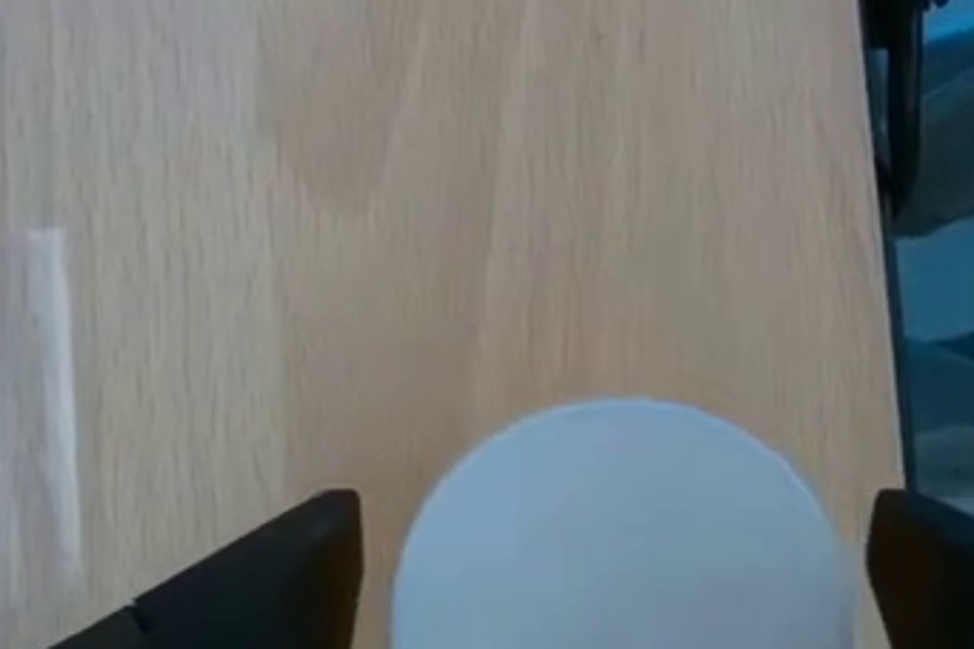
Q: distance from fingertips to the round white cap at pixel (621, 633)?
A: about 0.022 metres
